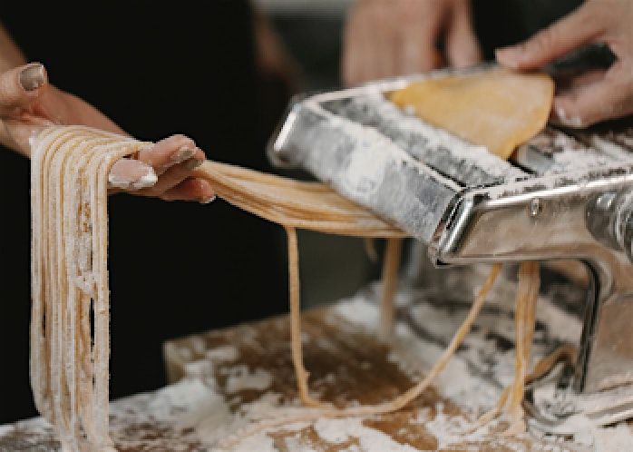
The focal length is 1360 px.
(1) Check which of pixel x=502, y=31 and the pale yellow dough is farther from the camera.
Solution: Pixel x=502, y=31
(2) Compute the depth of pixel x=599, y=175 in camera coordinates.
Solution: 100.1 centimeters
(3) Give an estimate of the distance between the pale yellow dough near x=483, y=106 and pixel x=496, y=364.
Solution: 23.3 centimeters
(4) Distance between pixel x=502, y=31 and pixel x=599, y=175 please
Solution: 50.9 centimeters
(5) Work out how far pixel x=496, y=364 is from the camera's viewpoint.
Solution: 119.1 centimeters
